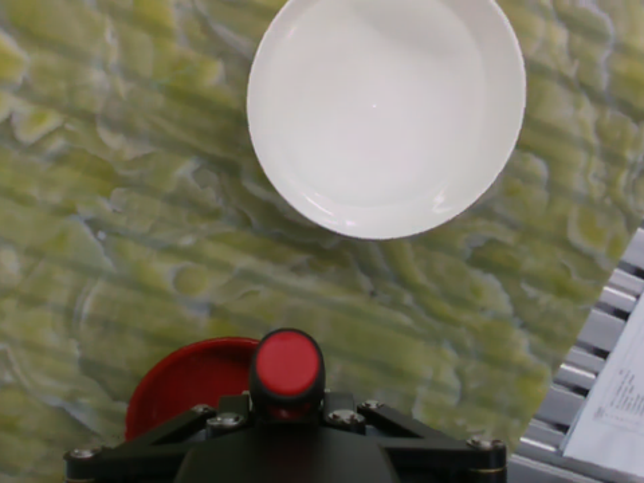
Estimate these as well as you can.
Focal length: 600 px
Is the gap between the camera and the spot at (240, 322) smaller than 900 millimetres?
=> Yes
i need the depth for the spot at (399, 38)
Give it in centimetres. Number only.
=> 44.3
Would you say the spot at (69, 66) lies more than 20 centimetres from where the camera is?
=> Yes
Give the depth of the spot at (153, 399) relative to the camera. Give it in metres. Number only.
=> 0.487
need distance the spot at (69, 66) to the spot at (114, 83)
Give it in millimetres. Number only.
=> 34
